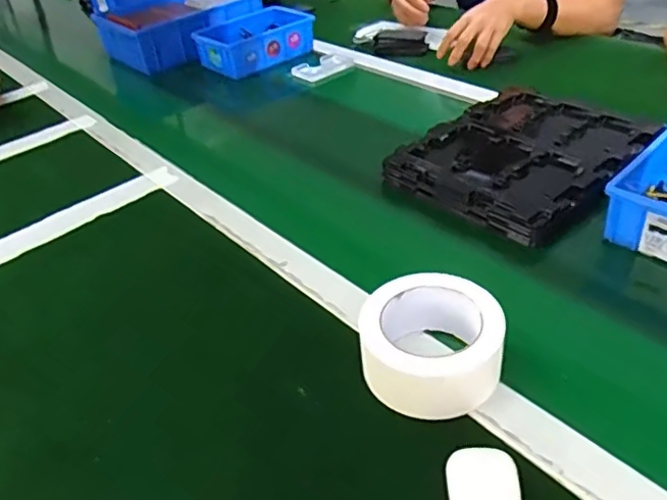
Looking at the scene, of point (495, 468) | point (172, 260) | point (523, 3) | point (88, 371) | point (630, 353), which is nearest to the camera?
point (495, 468)

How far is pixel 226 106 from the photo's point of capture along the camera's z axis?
1.157m

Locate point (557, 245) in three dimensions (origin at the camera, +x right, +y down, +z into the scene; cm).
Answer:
(24.6, -0.5, 65.7)

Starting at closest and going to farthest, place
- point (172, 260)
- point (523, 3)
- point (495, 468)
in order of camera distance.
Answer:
1. point (495, 468)
2. point (172, 260)
3. point (523, 3)

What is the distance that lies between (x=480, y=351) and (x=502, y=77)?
0.686m

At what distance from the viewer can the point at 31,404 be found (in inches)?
20.90

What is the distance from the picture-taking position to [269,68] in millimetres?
1102

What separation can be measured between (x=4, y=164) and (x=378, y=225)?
2.177 feet

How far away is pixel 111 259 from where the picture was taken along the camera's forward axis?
2.139 ft

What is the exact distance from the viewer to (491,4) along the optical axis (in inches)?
39.11

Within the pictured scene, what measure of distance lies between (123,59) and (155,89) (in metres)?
0.084

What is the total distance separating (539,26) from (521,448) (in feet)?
2.776

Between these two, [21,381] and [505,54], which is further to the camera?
[505,54]

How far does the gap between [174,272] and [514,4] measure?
755 millimetres

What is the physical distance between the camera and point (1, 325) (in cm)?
58.6

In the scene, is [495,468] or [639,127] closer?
[495,468]

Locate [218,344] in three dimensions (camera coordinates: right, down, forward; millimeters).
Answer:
(-109, 90, 568)

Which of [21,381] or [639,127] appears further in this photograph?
[639,127]

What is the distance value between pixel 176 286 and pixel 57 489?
20.7cm

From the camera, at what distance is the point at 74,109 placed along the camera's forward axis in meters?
1.048

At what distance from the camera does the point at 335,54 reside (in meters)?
1.138

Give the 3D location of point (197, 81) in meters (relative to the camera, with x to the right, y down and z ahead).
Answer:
(-0.259, -0.322, 1.136)

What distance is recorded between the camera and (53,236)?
2.389 feet
